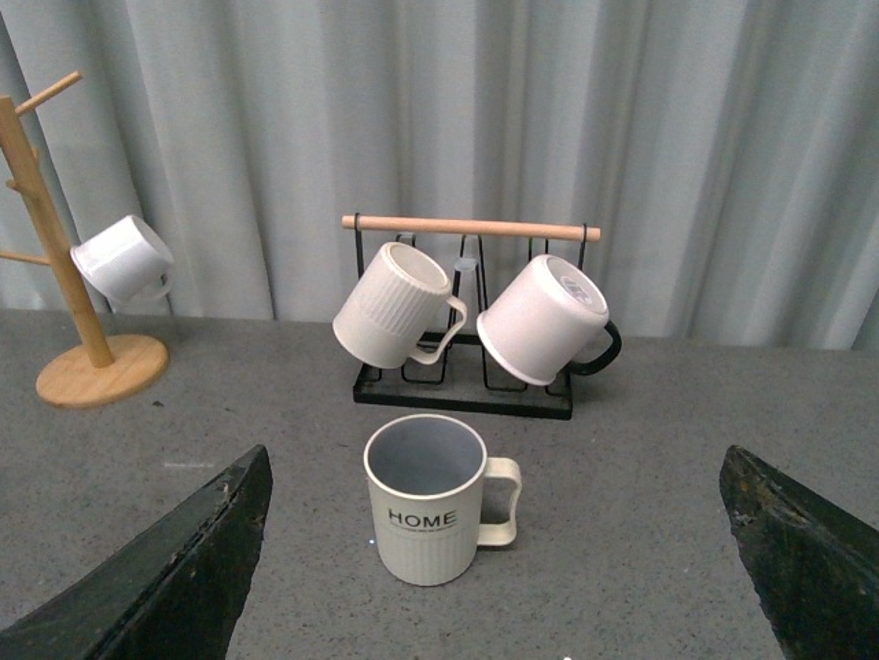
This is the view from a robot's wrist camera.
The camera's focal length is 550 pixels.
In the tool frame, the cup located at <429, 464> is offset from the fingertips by 2 cm left, 23 cm down and 24 cm forward.
